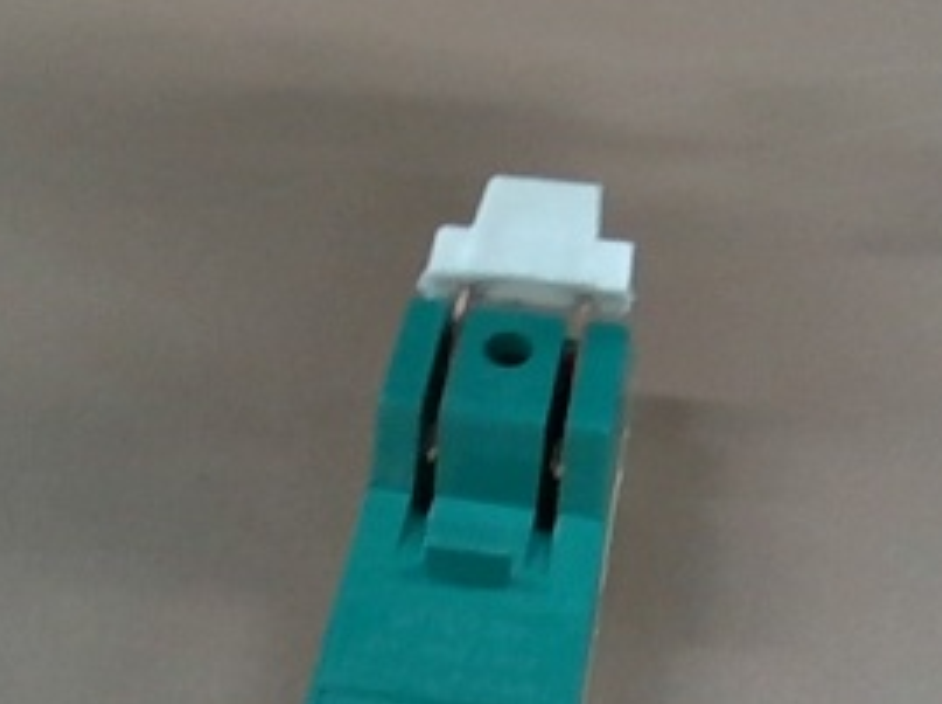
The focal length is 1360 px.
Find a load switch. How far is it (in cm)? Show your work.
Position in the image: (460, 625)
Endpoints: (359, 530), (602, 585)
Apparent size = sqrt((602 - 359)^2 + (585 - 530)^2) = 249 px
True size ≈ 4.3 cm
Distance from the camera = focal length * true size / apparent size = 1360 * 4.3 / 249 = 23.5 cm
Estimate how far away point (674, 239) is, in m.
0.33
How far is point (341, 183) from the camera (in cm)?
34.1
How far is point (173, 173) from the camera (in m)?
0.34
